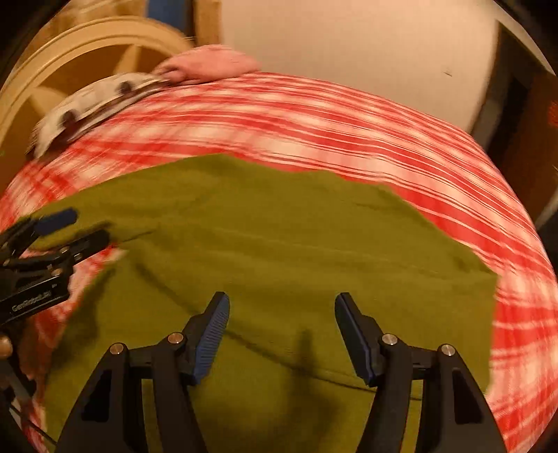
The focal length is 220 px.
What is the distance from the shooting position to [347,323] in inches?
3.73

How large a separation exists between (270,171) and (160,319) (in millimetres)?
220

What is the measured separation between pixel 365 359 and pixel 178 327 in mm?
138

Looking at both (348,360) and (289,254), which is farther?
(289,254)

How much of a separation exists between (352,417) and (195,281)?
0.166 metres

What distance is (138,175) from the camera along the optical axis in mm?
252

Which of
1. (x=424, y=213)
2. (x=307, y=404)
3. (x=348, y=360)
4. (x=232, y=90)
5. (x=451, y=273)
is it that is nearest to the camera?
(x=307, y=404)

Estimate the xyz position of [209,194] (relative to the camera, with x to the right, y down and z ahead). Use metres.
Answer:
(-0.087, -0.053, 0.242)

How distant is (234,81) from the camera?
2.421 feet

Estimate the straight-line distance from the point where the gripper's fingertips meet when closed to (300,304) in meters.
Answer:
0.042

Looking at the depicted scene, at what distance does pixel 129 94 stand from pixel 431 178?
100.7 cm

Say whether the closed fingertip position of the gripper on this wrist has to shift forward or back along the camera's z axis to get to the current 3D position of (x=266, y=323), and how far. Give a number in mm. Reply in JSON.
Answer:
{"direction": "forward", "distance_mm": 25}

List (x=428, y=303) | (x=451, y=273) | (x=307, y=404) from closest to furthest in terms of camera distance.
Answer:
1. (x=307, y=404)
2. (x=428, y=303)
3. (x=451, y=273)

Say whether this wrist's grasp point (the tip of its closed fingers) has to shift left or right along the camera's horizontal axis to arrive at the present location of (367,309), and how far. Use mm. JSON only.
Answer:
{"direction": "right", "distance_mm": 71}

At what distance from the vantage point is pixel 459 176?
376 millimetres

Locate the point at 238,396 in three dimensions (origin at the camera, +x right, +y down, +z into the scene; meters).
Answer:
(-0.030, 0.109, 0.118)

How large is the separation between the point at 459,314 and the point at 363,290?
0.115 meters

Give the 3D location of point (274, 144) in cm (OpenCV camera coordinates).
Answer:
(-1.2, -16.3, 34.4)

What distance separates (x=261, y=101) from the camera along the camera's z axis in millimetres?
510

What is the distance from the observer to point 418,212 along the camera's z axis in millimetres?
243

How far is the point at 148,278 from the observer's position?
0.164 m

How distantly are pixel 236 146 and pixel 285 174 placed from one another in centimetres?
11.6

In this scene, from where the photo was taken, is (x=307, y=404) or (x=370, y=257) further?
(x=370, y=257)

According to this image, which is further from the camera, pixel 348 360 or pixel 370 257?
pixel 370 257

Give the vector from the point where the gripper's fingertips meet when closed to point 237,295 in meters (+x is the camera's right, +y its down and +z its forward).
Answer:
(-0.037, 0.009, 0.038)

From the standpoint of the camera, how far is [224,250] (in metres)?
0.195

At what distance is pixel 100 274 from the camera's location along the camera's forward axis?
0.157 metres
